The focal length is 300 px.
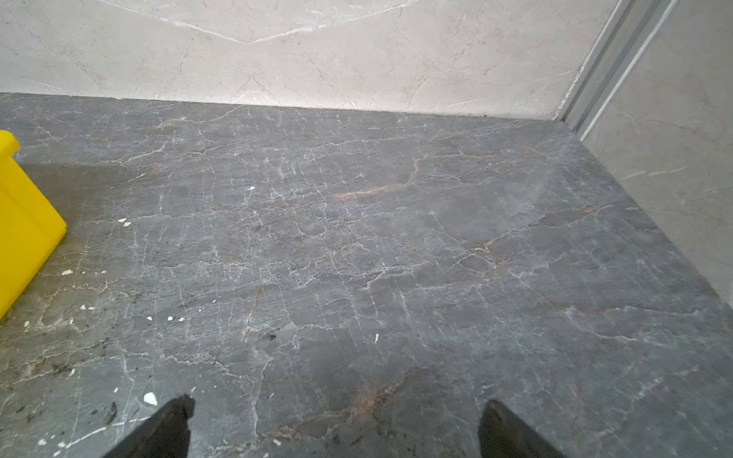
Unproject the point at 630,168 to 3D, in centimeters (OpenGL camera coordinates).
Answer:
(30.7, 6.5, -38.5)

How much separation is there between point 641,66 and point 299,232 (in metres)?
0.42

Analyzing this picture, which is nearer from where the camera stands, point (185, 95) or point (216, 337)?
point (216, 337)

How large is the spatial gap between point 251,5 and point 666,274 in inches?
18.32

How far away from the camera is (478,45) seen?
0.39m

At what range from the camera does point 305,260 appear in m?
0.23

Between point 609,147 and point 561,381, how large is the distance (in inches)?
13.40

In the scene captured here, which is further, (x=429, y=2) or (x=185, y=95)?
(x=185, y=95)

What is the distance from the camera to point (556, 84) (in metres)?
0.43

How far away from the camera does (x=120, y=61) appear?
0.36 m

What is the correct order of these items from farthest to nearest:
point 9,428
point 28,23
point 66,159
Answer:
point 28,23, point 66,159, point 9,428

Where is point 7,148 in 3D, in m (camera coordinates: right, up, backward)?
(-0.225, 0.047, -0.165)

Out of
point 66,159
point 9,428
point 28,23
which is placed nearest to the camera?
point 9,428

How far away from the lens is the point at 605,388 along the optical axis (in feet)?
0.62

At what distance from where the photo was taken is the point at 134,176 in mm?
269

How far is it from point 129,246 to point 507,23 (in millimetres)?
450

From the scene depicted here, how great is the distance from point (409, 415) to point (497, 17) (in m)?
0.40

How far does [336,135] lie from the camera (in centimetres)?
35.5

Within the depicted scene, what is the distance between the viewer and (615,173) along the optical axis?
0.40 meters

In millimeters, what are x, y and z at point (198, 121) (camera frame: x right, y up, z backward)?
(-205, 122, -346)

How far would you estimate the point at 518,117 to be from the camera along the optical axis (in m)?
0.45

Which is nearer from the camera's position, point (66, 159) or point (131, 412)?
point (131, 412)

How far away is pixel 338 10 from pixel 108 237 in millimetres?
324
